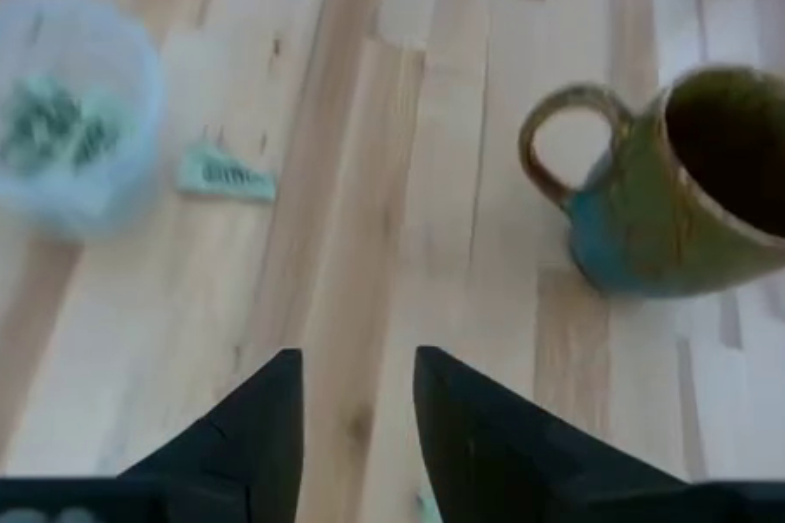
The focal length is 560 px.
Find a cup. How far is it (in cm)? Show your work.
Location: (773, 182)
Opposite edges: (681, 76), (709, 289)
Span in the image = sqrt((709 - 681)^2 + (289 - 76)^2) = 215 px
Physical span: about 10.2 cm
Depth = focal length * physical span / span in the image = 560 * 10.2 / 215 = 26.6 cm
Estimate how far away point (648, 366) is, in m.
0.32
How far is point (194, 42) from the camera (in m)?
0.36
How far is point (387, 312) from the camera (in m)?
0.31
